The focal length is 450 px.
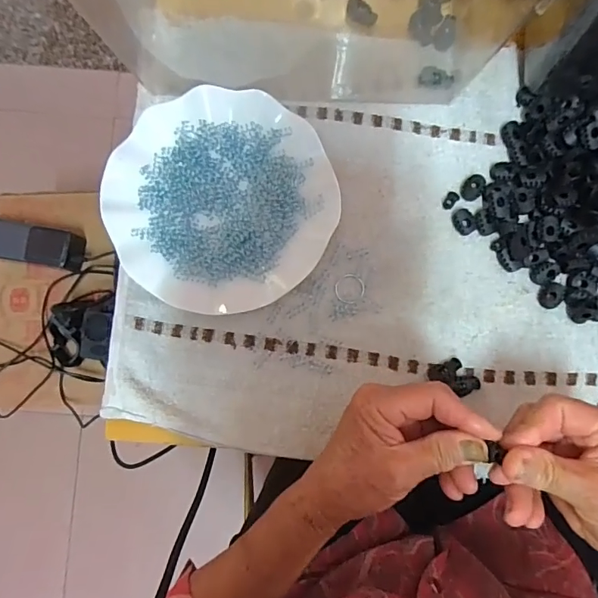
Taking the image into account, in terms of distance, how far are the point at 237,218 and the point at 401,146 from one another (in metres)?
0.156

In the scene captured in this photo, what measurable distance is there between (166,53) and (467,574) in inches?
19.58

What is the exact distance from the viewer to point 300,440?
367 millimetres

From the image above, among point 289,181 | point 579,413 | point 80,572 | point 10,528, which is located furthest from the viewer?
point 10,528

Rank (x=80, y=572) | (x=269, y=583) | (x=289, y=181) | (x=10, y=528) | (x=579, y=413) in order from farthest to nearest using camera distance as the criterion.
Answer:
(x=10, y=528)
(x=80, y=572)
(x=289, y=181)
(x=269, y=583)
(x=579, y=413)

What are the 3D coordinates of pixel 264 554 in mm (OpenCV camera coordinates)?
(-24, 176, 307)

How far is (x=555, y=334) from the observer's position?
1.226ft

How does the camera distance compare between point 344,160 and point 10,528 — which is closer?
point 344,160

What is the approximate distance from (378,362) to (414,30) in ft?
0.955

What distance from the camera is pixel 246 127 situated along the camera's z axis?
1.233 ft

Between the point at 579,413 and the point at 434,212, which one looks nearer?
the point at 579,413

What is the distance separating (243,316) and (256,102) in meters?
0.178

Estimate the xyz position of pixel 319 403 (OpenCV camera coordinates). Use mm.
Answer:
(17, 86, 369)

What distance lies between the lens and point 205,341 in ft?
1.233

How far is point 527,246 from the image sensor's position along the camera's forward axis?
1.210ft

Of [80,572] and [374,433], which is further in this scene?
[80,572]

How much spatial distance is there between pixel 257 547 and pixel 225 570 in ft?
0.105

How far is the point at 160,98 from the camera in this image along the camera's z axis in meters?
0.398

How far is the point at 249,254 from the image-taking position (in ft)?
1.214

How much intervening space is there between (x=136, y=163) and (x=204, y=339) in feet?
0.513

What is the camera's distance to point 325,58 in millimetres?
400

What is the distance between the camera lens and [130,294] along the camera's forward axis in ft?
1.245

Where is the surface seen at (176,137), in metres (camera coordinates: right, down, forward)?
(-0.102, -0.135, 0.374)
